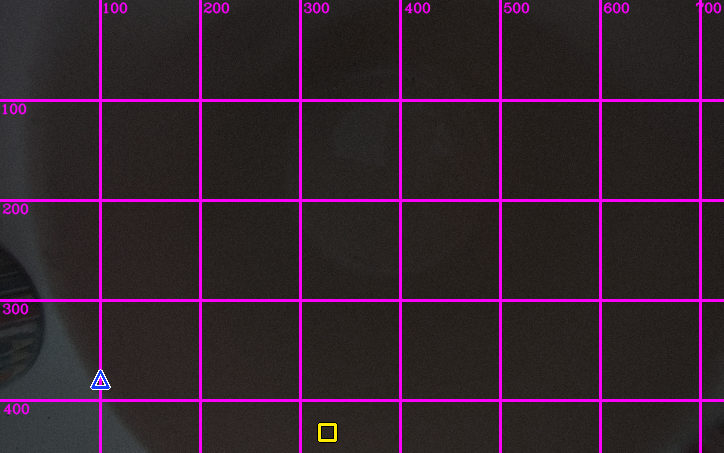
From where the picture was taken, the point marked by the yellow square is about 8.3 cm away.
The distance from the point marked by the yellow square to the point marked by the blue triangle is 5.0 cm.
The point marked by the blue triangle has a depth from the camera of 6.7 cm.
